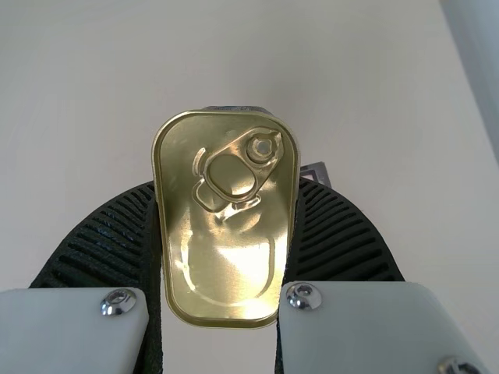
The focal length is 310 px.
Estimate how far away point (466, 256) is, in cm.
31.4
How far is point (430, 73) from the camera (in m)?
0.35
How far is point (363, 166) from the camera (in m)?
0.31
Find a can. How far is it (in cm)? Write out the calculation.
Pixel: (226, 167)
Endpoints: (225, 111), (225, 326)
Span in pixels = 326 - 111 = 215 px
Actual span ≈ 8.2 cm
Depth = focal length * actual span / span in pixels = 310 * 8.2 / 215 = 11.8 cm
